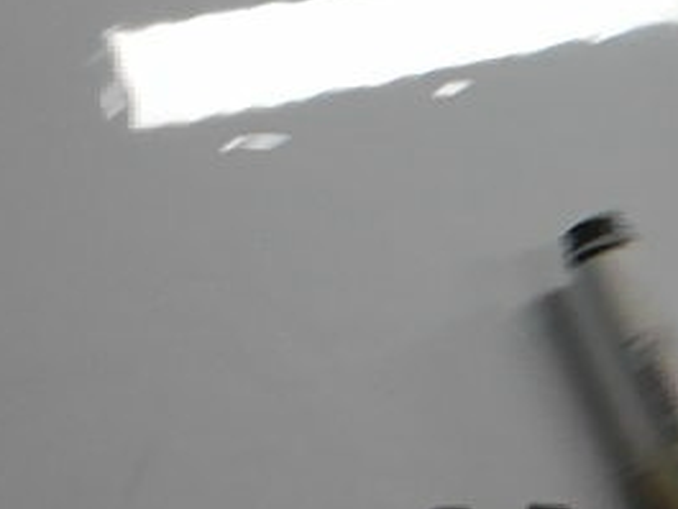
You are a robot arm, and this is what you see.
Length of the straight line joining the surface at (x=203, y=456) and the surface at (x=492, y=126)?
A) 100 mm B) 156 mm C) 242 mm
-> A) 100 mm
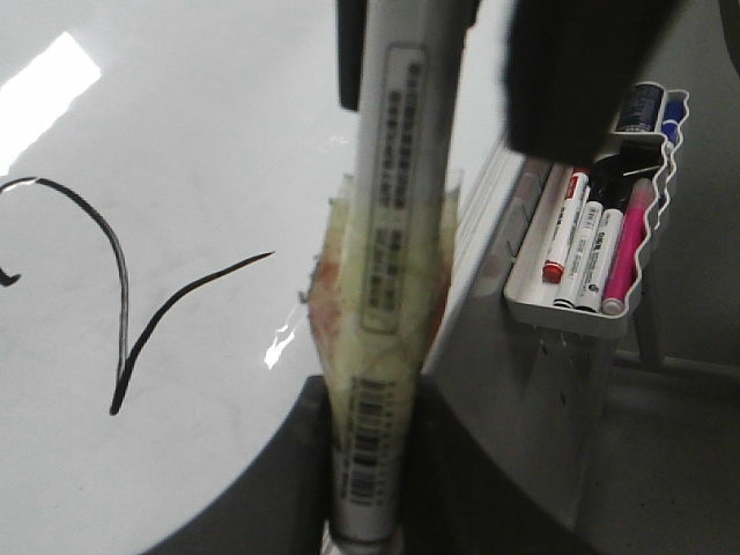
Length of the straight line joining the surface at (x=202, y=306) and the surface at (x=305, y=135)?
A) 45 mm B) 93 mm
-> B) 93 mm
